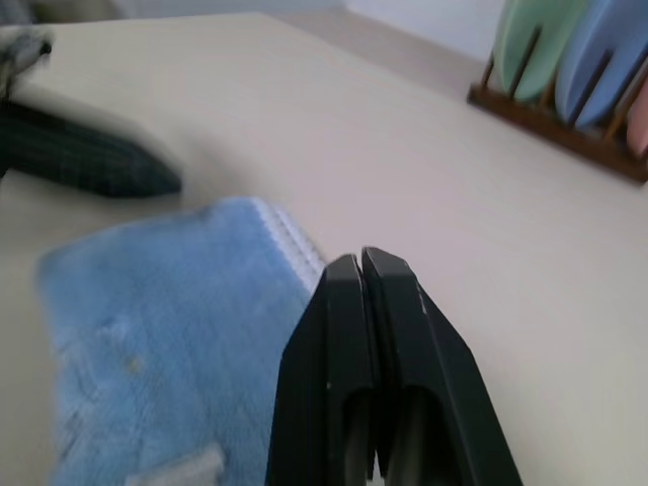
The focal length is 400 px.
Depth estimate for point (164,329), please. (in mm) 169 mm
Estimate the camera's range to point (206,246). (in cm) 20.8 cm
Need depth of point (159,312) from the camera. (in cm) 17.5 cm
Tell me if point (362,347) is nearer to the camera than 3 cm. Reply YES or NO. NO
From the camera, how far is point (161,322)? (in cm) 17.1 cm
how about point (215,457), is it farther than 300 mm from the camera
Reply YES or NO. NO
